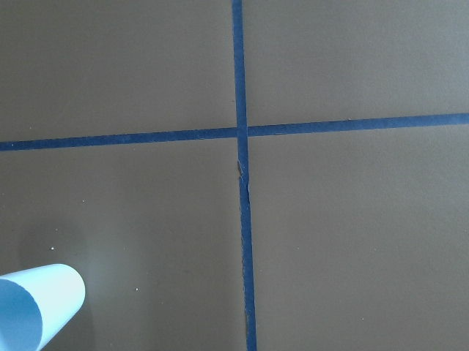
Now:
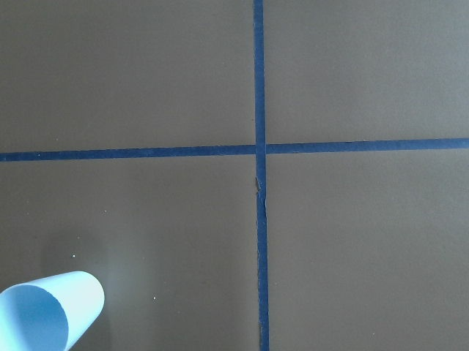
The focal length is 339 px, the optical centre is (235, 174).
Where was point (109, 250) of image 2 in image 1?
[89, 241]
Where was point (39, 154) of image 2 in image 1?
[12, 144]
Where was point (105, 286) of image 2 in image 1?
[86, 278]
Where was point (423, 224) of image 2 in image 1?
[413, 205]
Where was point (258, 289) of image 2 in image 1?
[243, 277]
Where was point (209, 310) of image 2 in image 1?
[194, 300]
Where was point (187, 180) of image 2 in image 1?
[167, 167]
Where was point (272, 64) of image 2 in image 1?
[252, 42]
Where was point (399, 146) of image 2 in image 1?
[386, 124]
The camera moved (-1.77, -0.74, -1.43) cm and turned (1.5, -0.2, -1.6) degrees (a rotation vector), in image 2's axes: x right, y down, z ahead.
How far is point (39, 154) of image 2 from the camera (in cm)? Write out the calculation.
Match in image 1: (12, 144)
Lens distortion: small
Corrected for the turn = (12, 144) rotated by (-1.5, 0.2, 1.6) degrees = (15, 147)
Shift in x = 15 - 39 = -24 px
Pixels from centre = 15 - 235 = -220 px
Depth = (focal length · move right - pixels from centre · move ahead) / shift = (339 · (-1.77) - (-220) · (-1.43)) / (-24) = (-600.03 - 314.6) / (-24) = -914.63 / (-24) = 38.1 cm
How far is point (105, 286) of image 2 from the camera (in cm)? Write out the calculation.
Match in image 1: (86, 278)
Lens distortion: small
Corrected for the turn = (86, 278) rotated by (-1.5, 0.2, 1.6) degrees = (83, 283)
Shift in x = 83 - 105 = -22 px
Pixels from centre = 83 - 235 = -152 px
Depth = (focal length · move right - pixels from centre · move ahead) / shift = (339 · (-1.77) - (-152) · (-1.43)) / (-22) = (-600.03 - 217.36) / (-22) = -817.39 / (-22) = 37.2 cm
